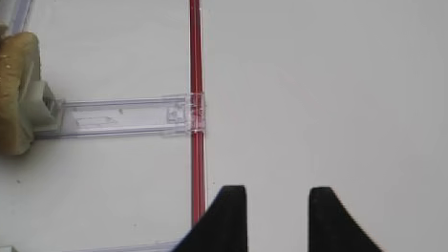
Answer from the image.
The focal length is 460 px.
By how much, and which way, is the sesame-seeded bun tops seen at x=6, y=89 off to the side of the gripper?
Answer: left 17.9 cm
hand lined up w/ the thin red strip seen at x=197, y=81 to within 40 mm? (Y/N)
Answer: N
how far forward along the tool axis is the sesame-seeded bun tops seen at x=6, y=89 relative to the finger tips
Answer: 19.4 cm
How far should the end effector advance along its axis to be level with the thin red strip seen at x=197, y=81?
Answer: 30.1 cm
